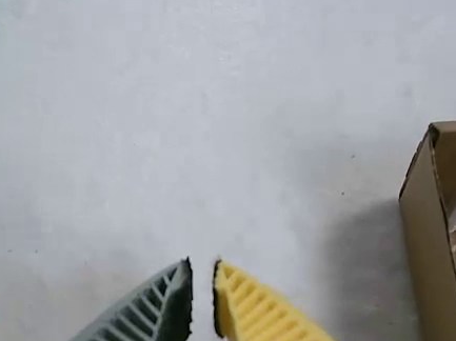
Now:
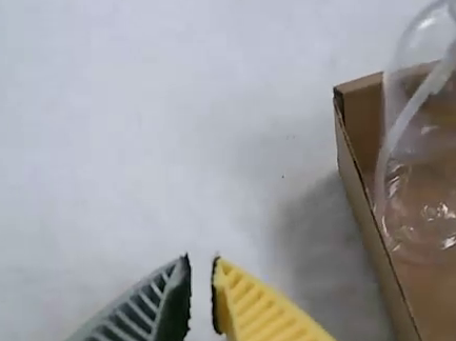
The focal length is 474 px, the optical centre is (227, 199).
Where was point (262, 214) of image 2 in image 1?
[314, 223]
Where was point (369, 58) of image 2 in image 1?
[444, 96]
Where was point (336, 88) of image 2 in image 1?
[433, 125]
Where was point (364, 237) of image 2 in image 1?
[417, 270]
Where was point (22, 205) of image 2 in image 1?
[72, 157]
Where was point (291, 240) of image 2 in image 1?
[338, 255]
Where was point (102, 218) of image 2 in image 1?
[152, 189]
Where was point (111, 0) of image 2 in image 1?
out of view
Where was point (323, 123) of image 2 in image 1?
[389, 149]
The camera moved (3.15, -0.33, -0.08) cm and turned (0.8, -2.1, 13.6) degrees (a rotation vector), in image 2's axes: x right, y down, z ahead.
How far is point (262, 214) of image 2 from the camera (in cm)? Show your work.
Same point in image 1: (314, 223)
Lens distortion: small
Corrected for the turn = (314, 223) rotated by (-0.8, 2.1, -13.6) degrees = (336, 206)
Parallax in x = 336 - 262 = 74 px
Pixels from centre = 336 - 227 = 109 px
Depth = (focal length × move right - pixels from centre × move ahead) / parallax = (474 × 3.15 - 109 × (-0.08)) / 74 = (1493.1 - (-8.72)) / 74 = 1501.82 / 74 = 20.3 cm
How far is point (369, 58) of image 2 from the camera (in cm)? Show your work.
Same point in image 1: (444, 96)
Lens distortion: small
Corrected for the turn = (444, 96) rotated by (-0.8, 2.1, -13.6) degrees = (434, 50)
Parallax in x = 434 - 369 = 65 px
Pixels from centre = 434 - 227 = 207 px
Depth = (focal length × move right - pixels from centre × move ahead) / parallax = (474 × 3.15 - 207 × (-0.08)) / 65 = (1493.1 - (-16.56)) / 65 = 1509.66 / 65 = 23.2 cm
